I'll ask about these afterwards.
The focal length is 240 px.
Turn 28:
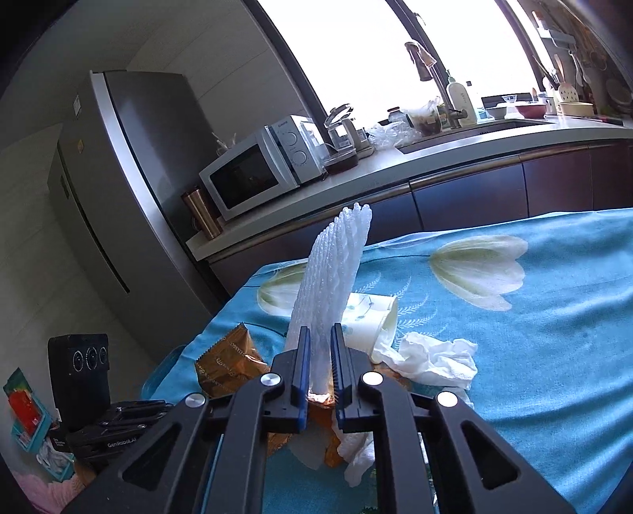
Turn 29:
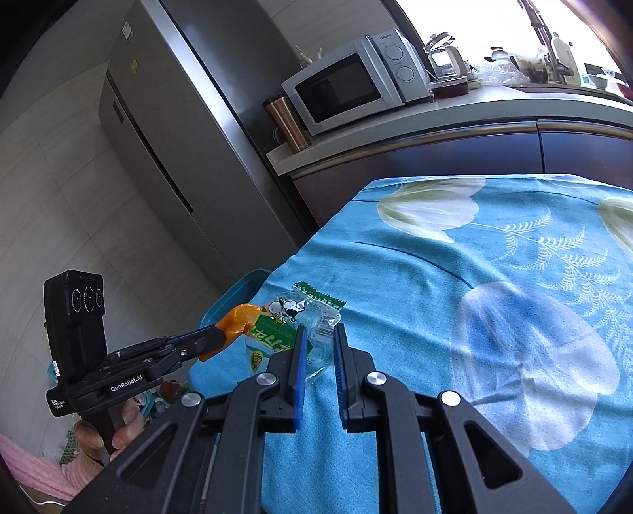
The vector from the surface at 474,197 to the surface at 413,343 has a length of 21 cm.
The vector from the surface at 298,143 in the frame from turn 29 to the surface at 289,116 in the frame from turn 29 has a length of 9 cm.
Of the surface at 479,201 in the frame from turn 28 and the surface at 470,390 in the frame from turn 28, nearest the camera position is the surface at 470,390 in the frame from turn 28.
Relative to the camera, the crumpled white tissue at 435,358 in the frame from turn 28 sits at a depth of 16 cm.
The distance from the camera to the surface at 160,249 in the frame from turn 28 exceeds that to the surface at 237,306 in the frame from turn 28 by 27 cm.
